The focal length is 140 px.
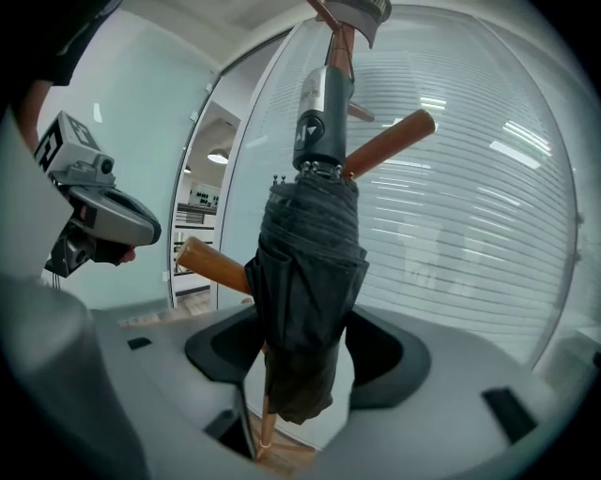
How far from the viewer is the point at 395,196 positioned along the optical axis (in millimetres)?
225

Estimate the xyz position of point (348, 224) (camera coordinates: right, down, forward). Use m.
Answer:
(0.028, -0.008, 0.083)

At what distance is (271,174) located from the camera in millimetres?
362

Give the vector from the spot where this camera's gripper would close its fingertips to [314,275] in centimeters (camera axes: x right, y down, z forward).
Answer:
(1.3, -3.3, -3.3)

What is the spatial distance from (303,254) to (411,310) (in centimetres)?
27.2

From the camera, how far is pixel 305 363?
0.080 m

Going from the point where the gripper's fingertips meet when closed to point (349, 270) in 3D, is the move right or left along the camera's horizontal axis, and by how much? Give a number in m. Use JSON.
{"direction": "right", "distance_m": 0.034}

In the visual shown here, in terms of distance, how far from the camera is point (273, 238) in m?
0.080

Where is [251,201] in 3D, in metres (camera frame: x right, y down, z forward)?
(-0.150, -0.107, 0.394)

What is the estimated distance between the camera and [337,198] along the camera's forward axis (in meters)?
0.080

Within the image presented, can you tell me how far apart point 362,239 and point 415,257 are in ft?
0.335

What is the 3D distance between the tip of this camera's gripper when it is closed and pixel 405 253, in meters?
0.219

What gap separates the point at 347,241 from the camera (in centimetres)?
8.2

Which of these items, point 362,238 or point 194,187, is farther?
point 194,187

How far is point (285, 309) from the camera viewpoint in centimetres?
7.8

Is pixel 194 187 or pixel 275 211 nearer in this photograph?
pixel 275 211

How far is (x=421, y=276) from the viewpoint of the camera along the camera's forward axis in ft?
0.660

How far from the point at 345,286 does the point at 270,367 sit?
9.1cm

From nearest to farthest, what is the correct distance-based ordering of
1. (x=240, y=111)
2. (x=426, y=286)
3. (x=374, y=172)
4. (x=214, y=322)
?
(x=214, y=322), (x=426, y=286), (x=374, y=172), (x=240, y=111)

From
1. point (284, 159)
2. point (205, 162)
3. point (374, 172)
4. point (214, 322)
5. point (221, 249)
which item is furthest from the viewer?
point (205, 162)

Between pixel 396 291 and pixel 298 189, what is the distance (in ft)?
0.843

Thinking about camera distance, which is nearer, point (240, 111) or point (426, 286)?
point (426, 286)

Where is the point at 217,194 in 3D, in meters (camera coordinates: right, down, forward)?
(-3.570, -1.815, 5.297)

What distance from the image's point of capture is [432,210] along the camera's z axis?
19.4 centimetres

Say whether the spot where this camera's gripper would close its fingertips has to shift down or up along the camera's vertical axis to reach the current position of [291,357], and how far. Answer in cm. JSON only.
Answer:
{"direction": "down", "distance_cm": 3.0}

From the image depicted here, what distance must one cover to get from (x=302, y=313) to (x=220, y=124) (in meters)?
4.645

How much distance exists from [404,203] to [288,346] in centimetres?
27.0
